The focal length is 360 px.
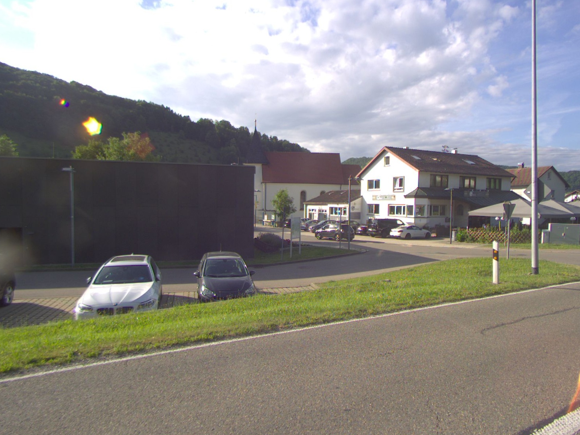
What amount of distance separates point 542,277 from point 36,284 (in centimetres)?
1702

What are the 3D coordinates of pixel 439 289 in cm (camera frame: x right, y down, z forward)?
(324, 149, 781)

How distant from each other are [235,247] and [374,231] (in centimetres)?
2097

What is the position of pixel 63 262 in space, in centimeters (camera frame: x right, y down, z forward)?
(-1276, 243, 2006)

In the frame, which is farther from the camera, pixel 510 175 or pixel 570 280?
pixel 510 175

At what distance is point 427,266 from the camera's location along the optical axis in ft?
51.2

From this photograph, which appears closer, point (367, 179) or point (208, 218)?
point (208, 218)

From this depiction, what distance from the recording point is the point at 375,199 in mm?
46065

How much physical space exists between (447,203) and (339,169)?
110 ft

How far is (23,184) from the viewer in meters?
19.4

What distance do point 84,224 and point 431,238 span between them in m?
28.0

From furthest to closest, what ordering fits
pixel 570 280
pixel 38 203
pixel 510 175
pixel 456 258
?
pixel 510 175, pixel 38 203, pixel 456 258, pixel 570 280

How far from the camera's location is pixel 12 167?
1917 cm

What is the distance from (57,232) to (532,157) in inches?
880

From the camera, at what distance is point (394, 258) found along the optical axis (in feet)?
65.1

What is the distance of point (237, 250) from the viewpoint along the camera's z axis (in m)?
22.6

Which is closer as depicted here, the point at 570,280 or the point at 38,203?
the point at 570,280

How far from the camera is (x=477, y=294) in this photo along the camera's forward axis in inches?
305

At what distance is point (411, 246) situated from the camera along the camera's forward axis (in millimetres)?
25286

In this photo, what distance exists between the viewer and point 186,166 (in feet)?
70.8

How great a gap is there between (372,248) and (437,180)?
923 inches

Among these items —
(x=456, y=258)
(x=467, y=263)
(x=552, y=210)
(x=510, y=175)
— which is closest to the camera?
(x=467, y=263)

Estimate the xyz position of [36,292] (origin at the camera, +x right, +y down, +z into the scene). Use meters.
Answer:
(-8.76, 2.50, 12.32)
